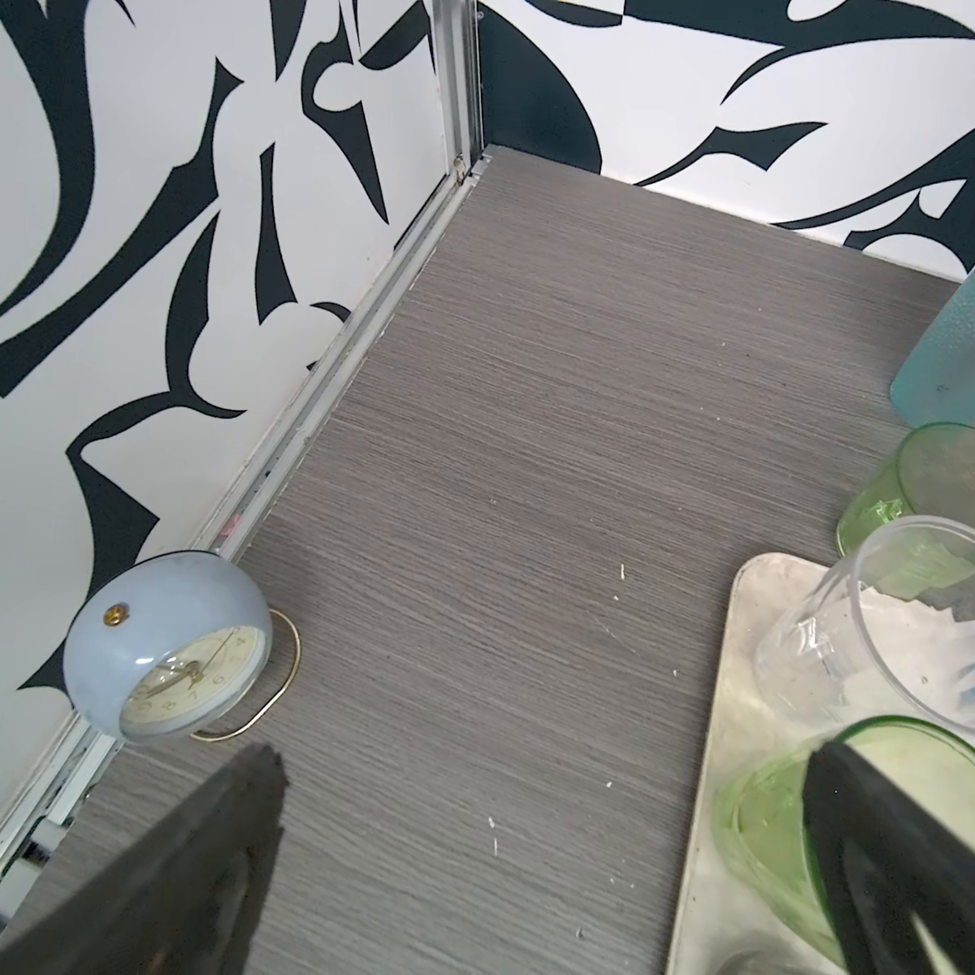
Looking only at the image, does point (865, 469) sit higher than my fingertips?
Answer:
Yes.
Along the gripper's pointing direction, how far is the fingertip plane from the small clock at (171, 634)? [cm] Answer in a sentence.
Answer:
Along where the gripper points, the separation between its tips and the small clock at (171, 634) is 13.0 centimeters.
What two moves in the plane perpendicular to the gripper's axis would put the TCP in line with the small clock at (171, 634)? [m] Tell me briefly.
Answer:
You'd move 0.169 meters left and 0.090 meters down.
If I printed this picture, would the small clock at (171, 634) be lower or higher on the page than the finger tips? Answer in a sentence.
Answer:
In the picture, the small clock at (171, 634) appears higher than the finger tips.
